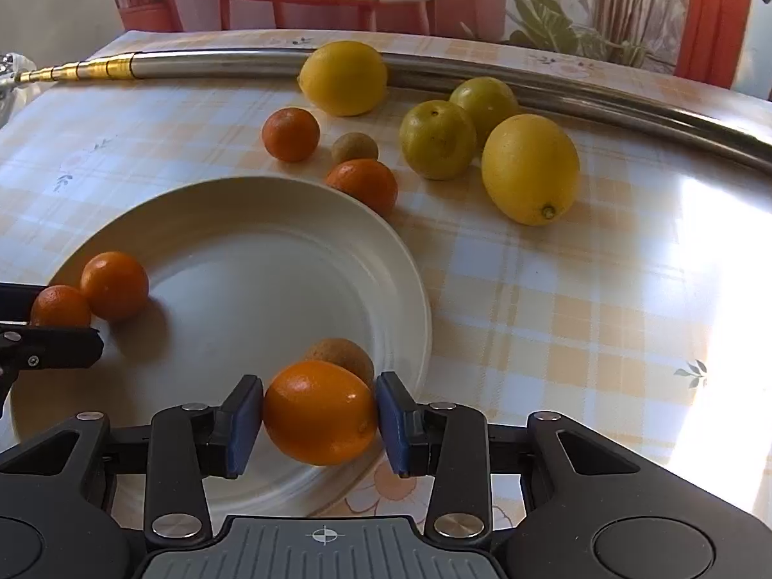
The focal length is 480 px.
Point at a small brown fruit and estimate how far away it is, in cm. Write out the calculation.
Location: (349, 147)
Opposite edges: (331, 150), (376, 144)
Size in the image = sqrt((376 - 331)^2 + (150 - 144)^2) = 45 px
Physical size ≈ 2.8 cm
Distance from the camera = focal length * physical size / size in the image = 480 * 2.8 / 45 = 29.9 cm
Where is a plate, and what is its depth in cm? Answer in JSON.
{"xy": [261, 266], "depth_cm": 25.0}
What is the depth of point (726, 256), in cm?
21.0
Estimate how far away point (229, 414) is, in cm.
10.4
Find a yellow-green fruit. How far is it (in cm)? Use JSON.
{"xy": [531, 161], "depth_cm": 21.7}
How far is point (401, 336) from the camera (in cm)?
19.6
